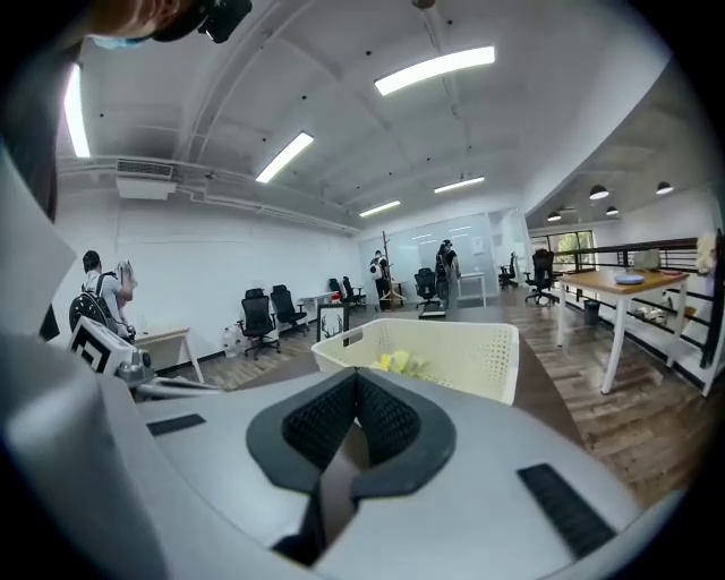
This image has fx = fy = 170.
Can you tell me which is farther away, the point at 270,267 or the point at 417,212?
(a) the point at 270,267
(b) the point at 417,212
b
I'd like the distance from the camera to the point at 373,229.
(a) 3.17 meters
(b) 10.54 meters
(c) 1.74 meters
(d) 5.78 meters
d
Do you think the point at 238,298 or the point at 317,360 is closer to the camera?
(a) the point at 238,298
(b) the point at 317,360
b
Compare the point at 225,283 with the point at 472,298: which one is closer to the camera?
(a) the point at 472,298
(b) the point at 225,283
b
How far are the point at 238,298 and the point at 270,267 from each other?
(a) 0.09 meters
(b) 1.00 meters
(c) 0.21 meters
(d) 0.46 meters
b
